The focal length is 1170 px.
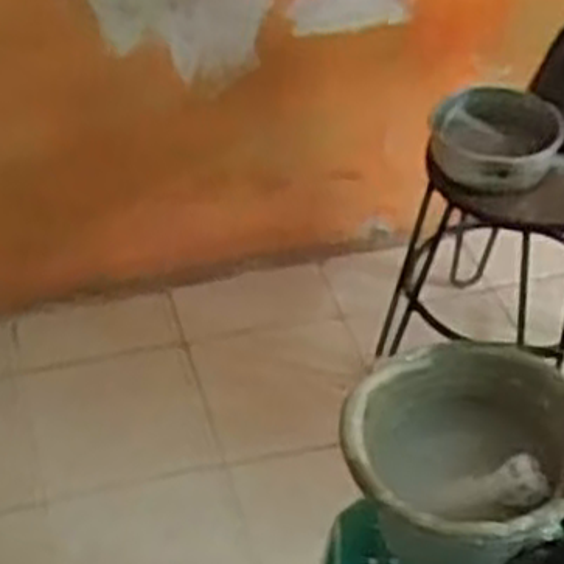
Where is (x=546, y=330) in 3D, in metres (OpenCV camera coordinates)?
(0.525, 0.098, 2.343)

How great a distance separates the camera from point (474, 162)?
182.1cm

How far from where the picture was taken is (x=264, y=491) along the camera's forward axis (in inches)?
76.70

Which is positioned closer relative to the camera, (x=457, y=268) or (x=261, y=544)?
(x=261, y=544)

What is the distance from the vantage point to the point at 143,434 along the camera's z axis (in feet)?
6.79

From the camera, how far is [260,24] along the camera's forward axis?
205.8cm

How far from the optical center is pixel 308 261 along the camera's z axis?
2.46 metres

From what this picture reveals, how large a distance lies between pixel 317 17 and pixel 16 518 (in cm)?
101.2

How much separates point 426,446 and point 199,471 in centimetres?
85.8

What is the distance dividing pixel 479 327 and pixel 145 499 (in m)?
0.80

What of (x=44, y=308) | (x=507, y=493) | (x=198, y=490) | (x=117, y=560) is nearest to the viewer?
(x=507, y=493)

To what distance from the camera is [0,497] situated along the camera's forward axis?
1967 mm

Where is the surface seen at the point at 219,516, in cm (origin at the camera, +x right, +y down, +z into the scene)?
(-10.1, 38.3, 187.9)

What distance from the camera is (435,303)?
2322 millimetres

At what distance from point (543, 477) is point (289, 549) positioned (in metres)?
0.70

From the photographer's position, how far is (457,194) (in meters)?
1.89

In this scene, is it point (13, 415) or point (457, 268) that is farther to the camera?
point (457, 268)

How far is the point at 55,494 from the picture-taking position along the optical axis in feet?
6.47

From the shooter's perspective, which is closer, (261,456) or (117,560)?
(117,560)

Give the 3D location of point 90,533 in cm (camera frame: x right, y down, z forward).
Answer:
(-29.8, 39.3, 178.5)

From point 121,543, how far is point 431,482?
718 mm

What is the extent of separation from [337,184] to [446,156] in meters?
0.60

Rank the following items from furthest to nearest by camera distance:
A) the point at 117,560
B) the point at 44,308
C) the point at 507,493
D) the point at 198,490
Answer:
the point at 44,308, the point at 198,490, the point at 117,560, the point at 507,493
